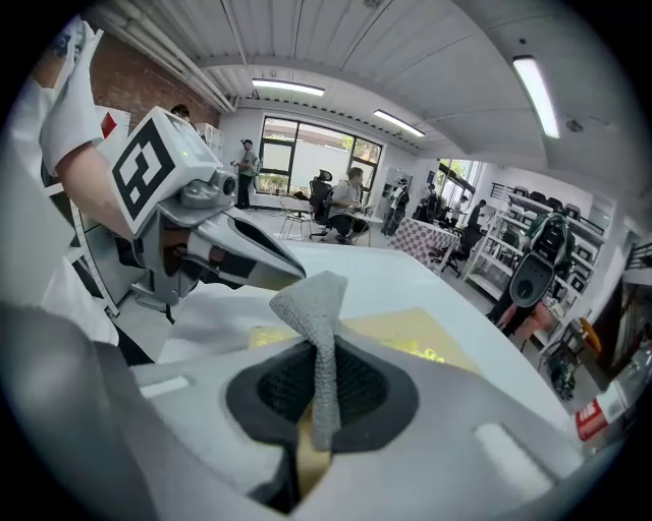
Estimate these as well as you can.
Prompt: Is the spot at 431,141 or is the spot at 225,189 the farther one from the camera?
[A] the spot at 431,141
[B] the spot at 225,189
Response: [A]

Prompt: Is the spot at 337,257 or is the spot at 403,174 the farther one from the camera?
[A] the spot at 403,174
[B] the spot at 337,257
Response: [A]

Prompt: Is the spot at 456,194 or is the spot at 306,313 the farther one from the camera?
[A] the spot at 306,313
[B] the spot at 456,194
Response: [B]

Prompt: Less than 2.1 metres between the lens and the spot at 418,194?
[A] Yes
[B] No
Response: [B]

